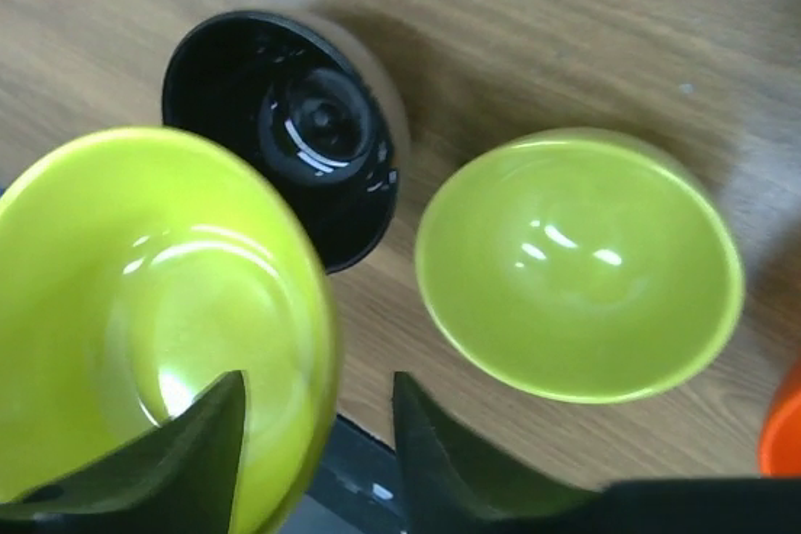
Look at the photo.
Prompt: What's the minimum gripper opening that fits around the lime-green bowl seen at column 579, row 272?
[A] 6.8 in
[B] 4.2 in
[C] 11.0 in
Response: [B]

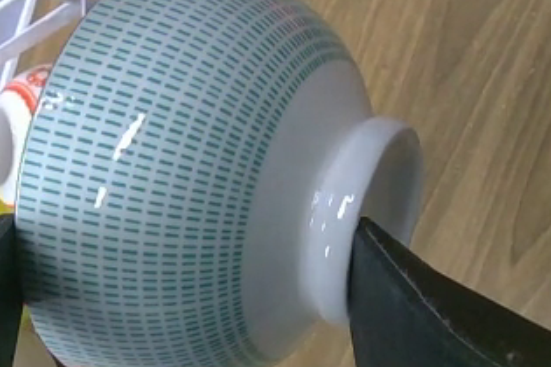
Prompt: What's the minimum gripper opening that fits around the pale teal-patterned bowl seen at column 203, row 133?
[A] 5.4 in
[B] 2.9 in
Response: [B]

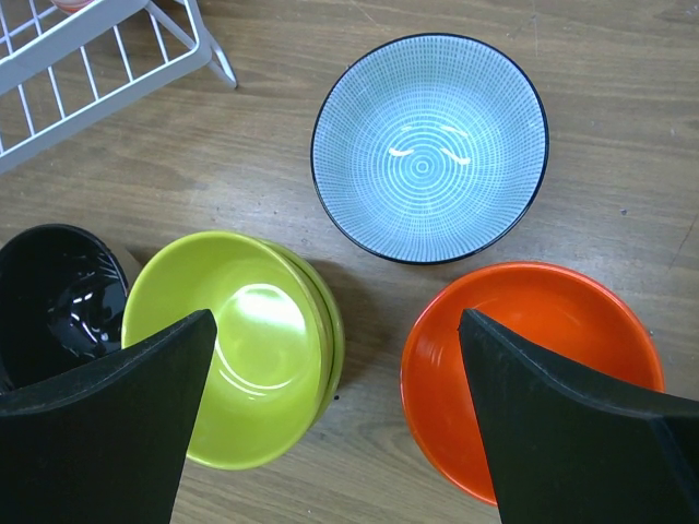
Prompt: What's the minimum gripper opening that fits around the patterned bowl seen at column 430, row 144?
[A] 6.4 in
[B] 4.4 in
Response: [B]

